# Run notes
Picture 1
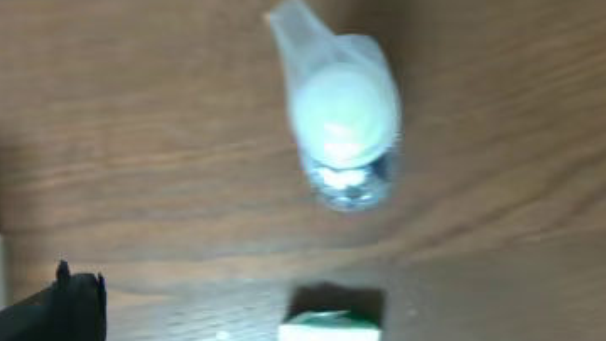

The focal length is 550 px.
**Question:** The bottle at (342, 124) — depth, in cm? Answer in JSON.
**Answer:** {"answer_cm": 19.3}

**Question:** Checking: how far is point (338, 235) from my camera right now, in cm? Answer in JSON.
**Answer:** {"answer_cm": 34.3}

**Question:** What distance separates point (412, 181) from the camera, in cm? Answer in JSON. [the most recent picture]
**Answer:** {"answer_cm": 33.8}

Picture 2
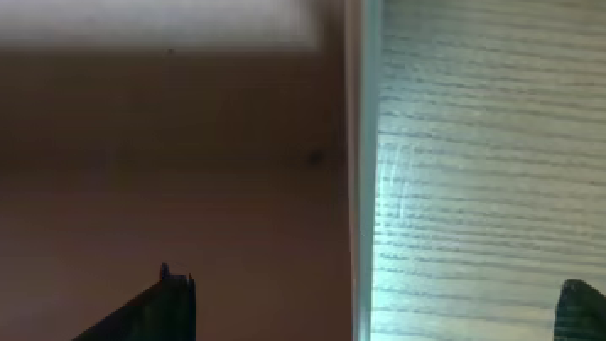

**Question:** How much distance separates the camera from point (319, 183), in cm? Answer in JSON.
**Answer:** {"answer_cm": 17.1}

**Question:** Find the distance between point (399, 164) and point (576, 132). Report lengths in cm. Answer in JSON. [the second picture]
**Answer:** {"answer_cm": 5.6}

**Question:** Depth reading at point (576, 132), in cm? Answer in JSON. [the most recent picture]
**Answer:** {"answer_cm": 16.0}

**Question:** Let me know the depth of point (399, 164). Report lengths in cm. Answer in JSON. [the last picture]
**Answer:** {"answer_cm": 16.9}

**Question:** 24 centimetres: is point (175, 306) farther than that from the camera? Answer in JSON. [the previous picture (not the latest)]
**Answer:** {"answer": true}

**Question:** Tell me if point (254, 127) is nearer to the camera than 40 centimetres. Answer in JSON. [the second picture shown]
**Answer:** {"answer": true}

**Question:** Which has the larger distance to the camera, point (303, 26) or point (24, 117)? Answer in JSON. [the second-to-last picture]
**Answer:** {"answer": "point (24, 117)"}

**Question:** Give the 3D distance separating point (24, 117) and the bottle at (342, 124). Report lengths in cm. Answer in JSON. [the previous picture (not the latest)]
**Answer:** {"answer_cm": 24.8}

